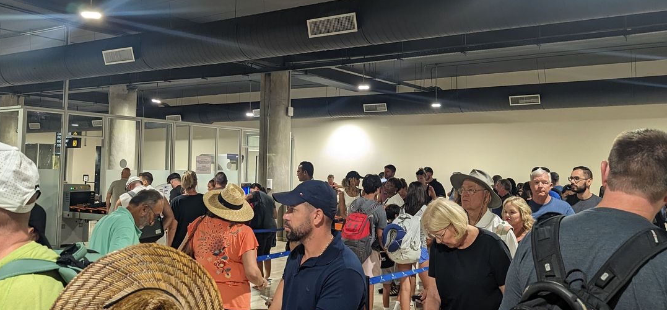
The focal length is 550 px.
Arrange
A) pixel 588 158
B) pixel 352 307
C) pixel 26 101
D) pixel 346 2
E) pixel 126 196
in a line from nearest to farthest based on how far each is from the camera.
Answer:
pixel 352 307 < pixel 126 196 < pixel 346 2 < pixel 588 158 < pixel 26 101

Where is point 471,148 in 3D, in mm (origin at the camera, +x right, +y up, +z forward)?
(3930, 184, 15670)

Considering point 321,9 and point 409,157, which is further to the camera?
point 409,157

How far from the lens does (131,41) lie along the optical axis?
8744 millimetres

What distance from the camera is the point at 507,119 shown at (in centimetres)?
1515

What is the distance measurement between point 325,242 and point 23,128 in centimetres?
914

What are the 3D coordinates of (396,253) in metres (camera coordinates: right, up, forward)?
(0.67, -1.06, 5.85)

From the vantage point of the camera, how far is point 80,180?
23.5 meters

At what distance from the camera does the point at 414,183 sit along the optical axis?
20.9ft

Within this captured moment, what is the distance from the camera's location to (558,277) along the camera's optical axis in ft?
4.78

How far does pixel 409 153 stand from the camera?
16732 mm

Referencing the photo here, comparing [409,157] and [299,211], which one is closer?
[299,211]

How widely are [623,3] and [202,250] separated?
14.2ft

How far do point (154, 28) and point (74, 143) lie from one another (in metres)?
3.28

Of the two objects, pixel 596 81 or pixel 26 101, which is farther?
pixel 26 101

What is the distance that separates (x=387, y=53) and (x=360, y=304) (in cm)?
828

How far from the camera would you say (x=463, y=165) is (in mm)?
15793

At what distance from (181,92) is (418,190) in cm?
1530

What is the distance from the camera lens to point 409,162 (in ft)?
54.7

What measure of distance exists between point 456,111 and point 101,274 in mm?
13325

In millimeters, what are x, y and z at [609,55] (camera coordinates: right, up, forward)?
(6359, 2289, 12780)

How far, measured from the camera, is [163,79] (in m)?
13.7

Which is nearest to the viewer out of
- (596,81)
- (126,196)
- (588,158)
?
(126,196)
